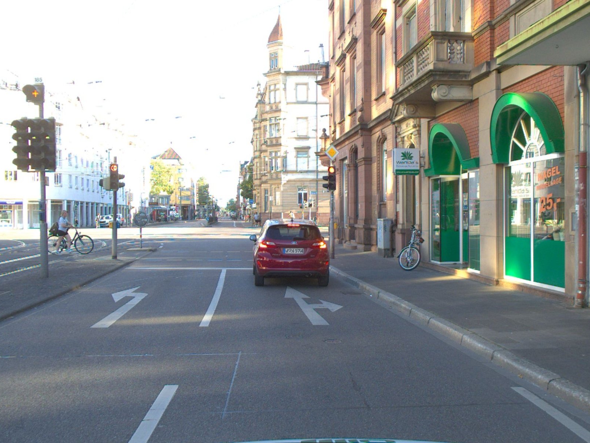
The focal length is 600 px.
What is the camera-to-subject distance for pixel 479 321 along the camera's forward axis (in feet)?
26.5

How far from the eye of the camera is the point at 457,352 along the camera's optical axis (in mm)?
6882

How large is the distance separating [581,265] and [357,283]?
553 cm

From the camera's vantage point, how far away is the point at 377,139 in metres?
22.7

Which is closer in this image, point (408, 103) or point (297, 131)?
point (408, 103)

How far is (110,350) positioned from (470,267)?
30.3ft

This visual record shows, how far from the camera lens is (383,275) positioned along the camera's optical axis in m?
14.7

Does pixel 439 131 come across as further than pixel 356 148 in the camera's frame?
No

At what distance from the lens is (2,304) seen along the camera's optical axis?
32.1ft

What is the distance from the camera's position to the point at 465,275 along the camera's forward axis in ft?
45.5

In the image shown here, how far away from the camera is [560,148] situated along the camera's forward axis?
9.81 metres

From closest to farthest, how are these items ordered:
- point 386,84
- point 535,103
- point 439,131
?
1. point 535,103
2. point 439,131
3. point 386,84

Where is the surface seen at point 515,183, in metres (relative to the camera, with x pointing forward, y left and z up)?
(11.96, -4.48, 0.74)

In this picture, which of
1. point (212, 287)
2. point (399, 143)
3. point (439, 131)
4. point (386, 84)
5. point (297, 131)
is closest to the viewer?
point (212, 287)

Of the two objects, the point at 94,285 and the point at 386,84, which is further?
the point at 386,84

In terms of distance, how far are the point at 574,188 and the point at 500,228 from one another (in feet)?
8.64

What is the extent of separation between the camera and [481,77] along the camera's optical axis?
12.9 metres

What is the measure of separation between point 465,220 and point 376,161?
769 centimetres

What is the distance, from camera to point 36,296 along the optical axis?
35.4ft

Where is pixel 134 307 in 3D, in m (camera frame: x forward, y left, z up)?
(10.19, 2.71, -1.38)

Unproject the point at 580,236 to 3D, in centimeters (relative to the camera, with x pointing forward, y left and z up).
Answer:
(935, -457, -22)

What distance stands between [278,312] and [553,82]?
239 inches

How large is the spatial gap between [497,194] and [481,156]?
1178 millimetres
